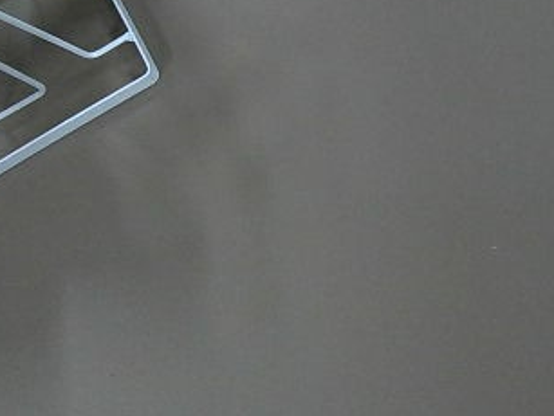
Point (507, 323) is how far from point (67, 305)? Give it in cm. Leave out the unit.
23.5
Guess how far point (226, 4) is from the lens. Give it in cm. Leave out the unit.
47.0
What depth would a depth sensor at the camera report for point (159, 78)? Give it in cm. Leave out the unit.
47.4
Report the depth value at point (372, 209). Give it in cm. Leave out the unit.
44.3
Tell me how far into the scene point (325, 407) sits, measured from the camera. Give it in cm. Leave out the unit.
43.9
